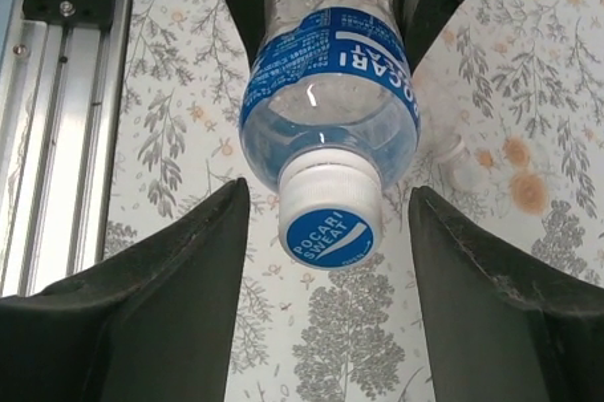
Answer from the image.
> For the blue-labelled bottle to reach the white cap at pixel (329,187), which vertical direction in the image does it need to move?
down
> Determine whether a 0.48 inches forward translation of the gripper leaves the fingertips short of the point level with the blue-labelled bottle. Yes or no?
Yes
